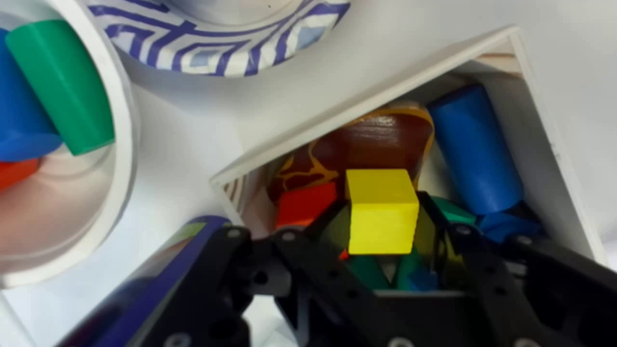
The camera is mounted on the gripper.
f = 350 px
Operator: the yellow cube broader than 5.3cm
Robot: no
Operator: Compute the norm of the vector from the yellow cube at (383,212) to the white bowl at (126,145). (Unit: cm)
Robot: about 11.1cm
